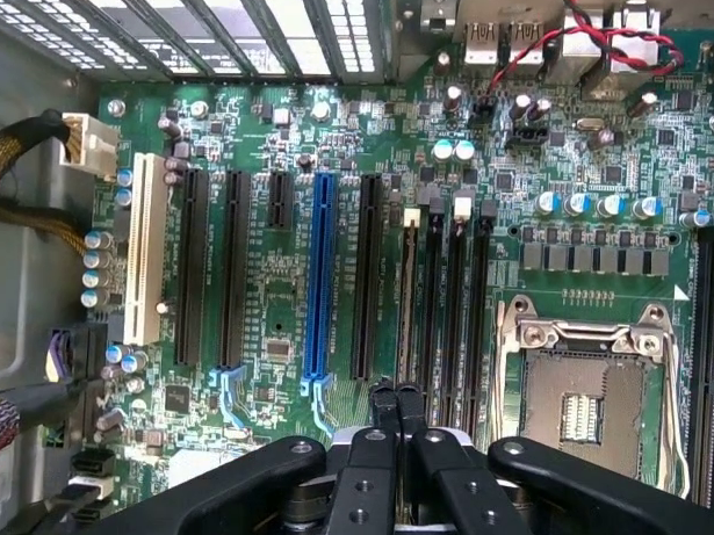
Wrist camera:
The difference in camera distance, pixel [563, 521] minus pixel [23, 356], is -10 cm.
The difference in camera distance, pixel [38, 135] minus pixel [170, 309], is -4 cm.
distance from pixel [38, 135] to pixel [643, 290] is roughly 25 cm
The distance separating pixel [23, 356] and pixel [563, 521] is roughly 21 cm.
